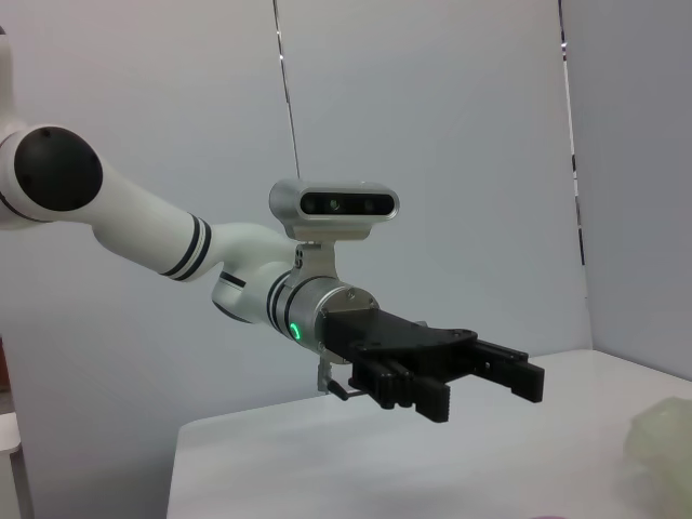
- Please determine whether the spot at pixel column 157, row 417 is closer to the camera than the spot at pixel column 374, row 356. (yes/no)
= No.
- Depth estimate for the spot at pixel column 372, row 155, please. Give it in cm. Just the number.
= 92.8
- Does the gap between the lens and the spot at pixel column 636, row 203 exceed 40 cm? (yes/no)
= Yes.
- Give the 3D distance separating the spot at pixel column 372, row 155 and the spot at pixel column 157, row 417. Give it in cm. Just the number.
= 47.3
